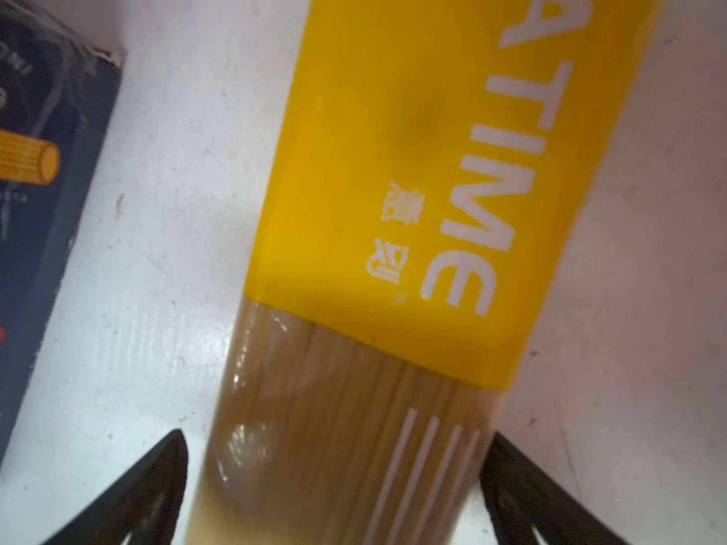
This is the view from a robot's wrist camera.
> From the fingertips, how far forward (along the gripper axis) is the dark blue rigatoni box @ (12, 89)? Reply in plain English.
Measured along the approach axis, the fingertips are short of the dark blue rigatoni box @ (12, 89) by 0.035 metres.
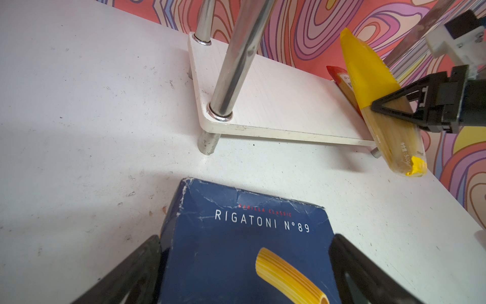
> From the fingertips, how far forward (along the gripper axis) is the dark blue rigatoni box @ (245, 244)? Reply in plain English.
Measured along the approach axis, the fingertips are short of the dark blue rigatoni box @ (245, 244) by 0.017 metres.
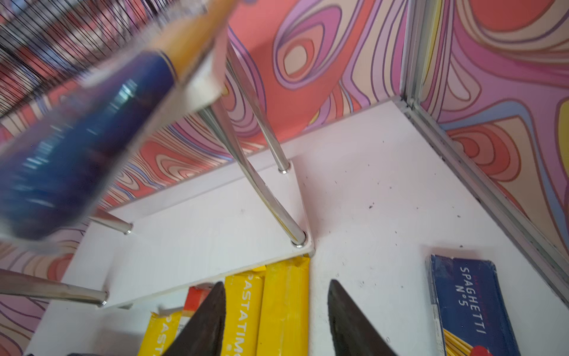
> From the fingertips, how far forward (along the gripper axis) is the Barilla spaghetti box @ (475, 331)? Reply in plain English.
Measured along the approach axis, the fingertips are short of the Barilla spaghetti box @ (475, 331) by 0.067 metres.
